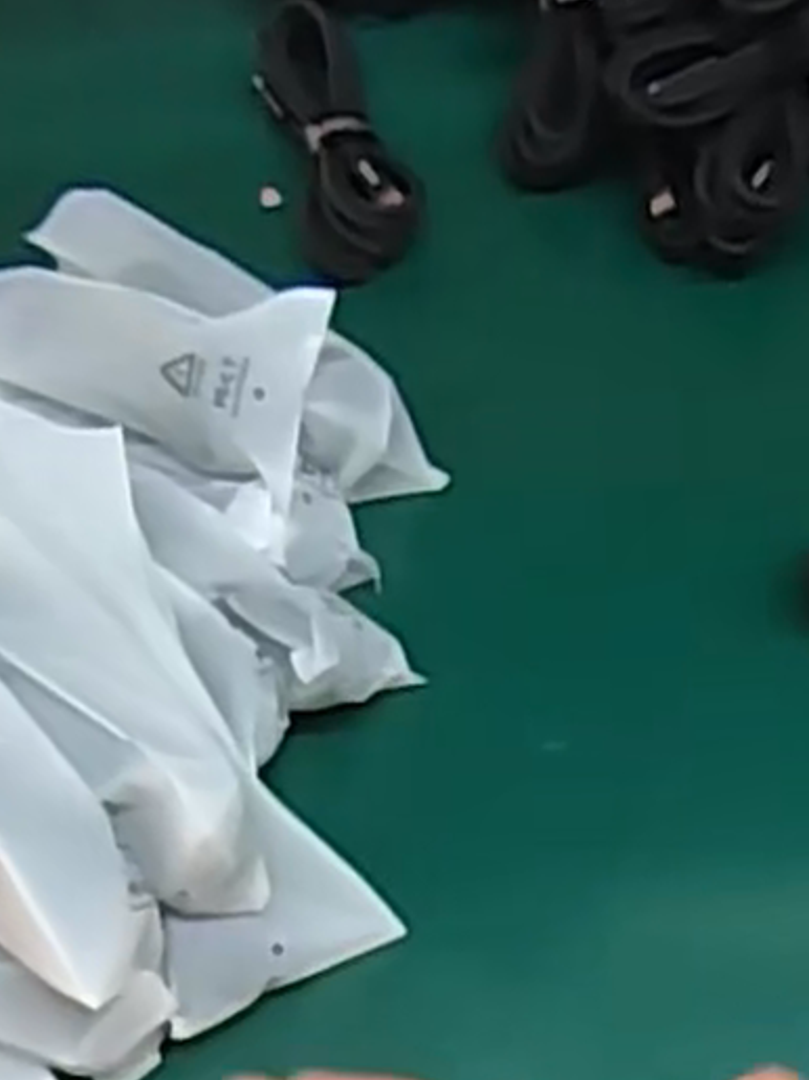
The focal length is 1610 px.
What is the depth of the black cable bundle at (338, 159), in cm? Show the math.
Endpoints: (296, 0), (377, 274)
Actual span ~ 9.6 cm
Span in pixels = sqrt((377 - 296)**2 + (274 - 0)**2) = 286 px
Depth = focal length * actual span / span in pixels = 1610 * 9.6 / 286 = 54.0 cm
